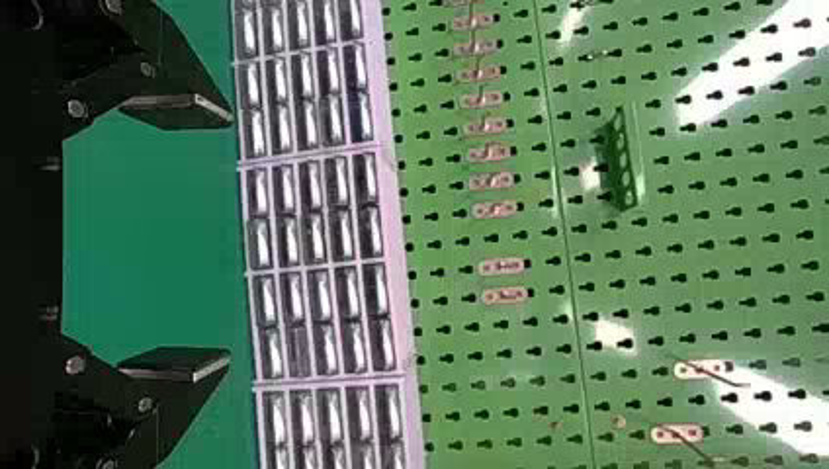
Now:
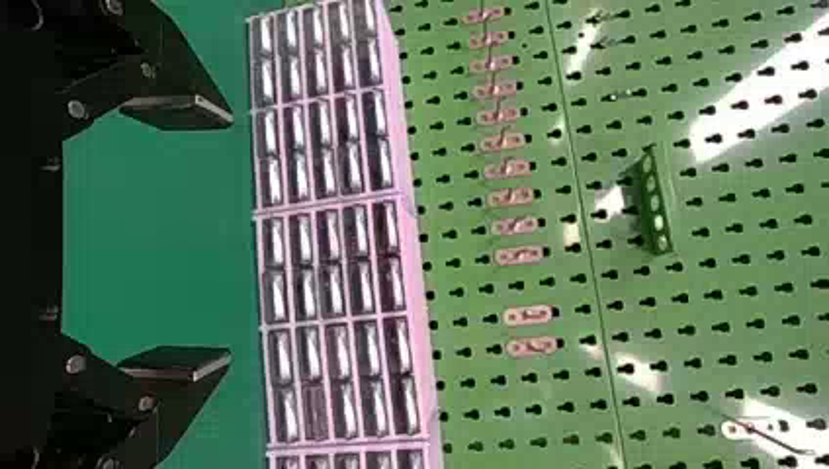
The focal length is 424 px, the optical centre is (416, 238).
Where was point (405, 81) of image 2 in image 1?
[388, 37]
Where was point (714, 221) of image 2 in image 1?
[679, 179]
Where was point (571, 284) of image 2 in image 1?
[543, 237]
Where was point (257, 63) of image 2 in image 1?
[238, 14]
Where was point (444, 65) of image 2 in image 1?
[426, 21]
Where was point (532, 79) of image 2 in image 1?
[512, 37]
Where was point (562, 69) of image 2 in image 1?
[541, 28]
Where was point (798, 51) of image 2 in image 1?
[769, 14]
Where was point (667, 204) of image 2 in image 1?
[634, 162]
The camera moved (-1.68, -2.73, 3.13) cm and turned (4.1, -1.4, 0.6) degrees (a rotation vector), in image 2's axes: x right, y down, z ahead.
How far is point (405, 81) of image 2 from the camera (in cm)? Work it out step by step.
Same point in image 1: (388, 37)
Lens distortion: small
With the camera's turn undone = (388, 37) rotated by (-4.1, 1.4, -0.6) degrees = (397, 73)
Parallax in x = 397 − 405 = -8 px, too small to triangulate
Estimated depth ≈ 78.8 cm
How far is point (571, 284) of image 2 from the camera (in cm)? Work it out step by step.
Same point in image 1: (543, 237)
Lens distortion: small
With the camera's turn undone = (543, 237) rotated by (-4.1, 1.4, -0.6) degrees = (555, 266)
Parallax in y = 266 − 284 = -18 px
Pixels from centre = 266 − 238 = 28 px
Depth = (focal length × move down − pixels from centre × move ahead) / parallax = (424 × (-2.73) − 28 × 3.13) / (-18) = (-1157.52 − 87.64) / (-18) = -1245.16 / (-18) = 69.2 cm
